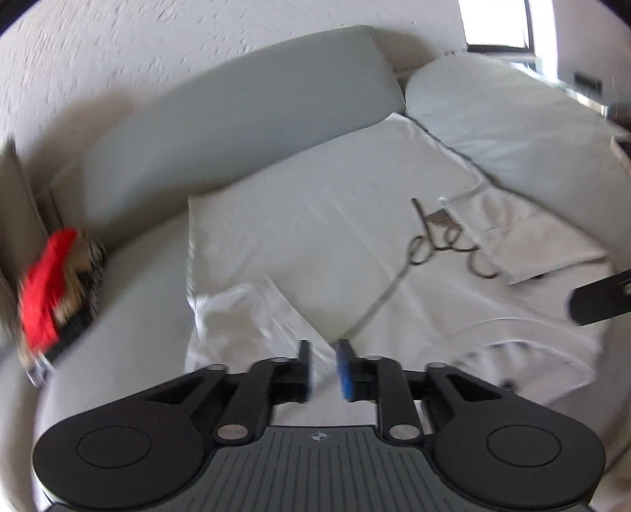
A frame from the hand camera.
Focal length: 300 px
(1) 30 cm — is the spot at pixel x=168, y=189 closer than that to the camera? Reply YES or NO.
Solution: NO
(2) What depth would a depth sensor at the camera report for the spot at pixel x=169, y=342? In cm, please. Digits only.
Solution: 30.5
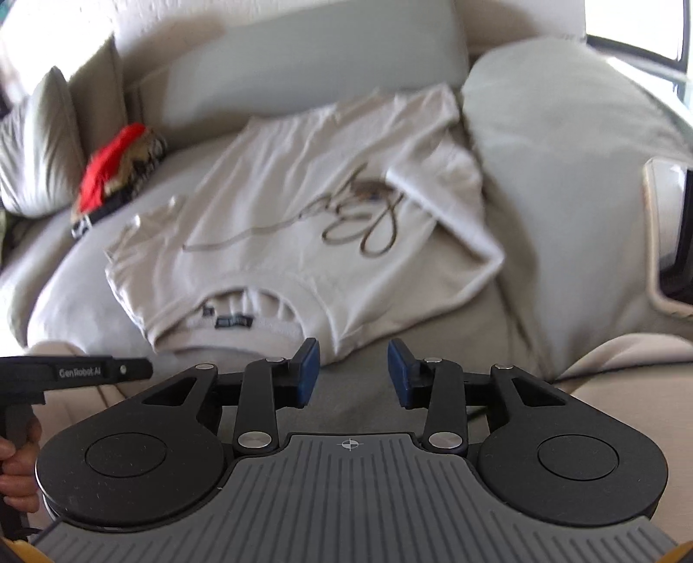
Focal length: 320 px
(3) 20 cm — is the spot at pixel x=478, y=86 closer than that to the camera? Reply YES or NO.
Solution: NO
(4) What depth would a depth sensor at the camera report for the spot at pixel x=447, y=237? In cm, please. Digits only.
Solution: 28.7
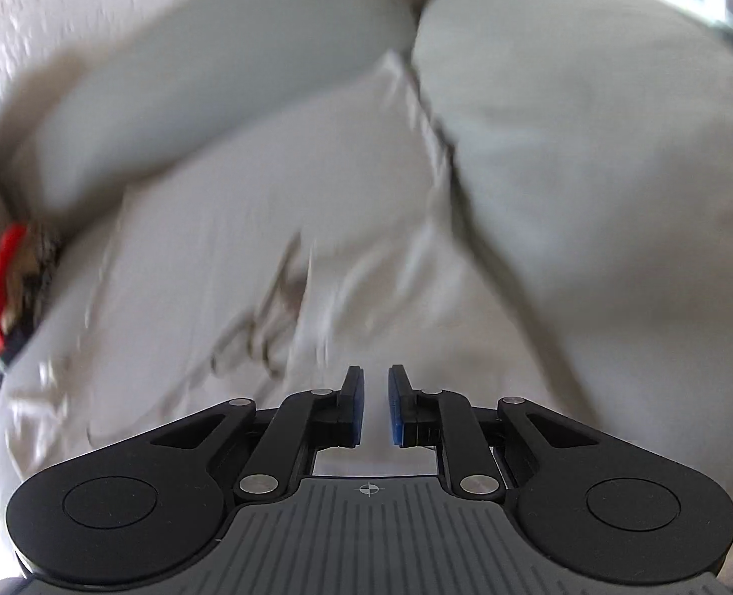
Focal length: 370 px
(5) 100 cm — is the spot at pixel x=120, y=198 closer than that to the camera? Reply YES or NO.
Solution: YES
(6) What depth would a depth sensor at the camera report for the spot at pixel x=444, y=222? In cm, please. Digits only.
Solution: 20.2
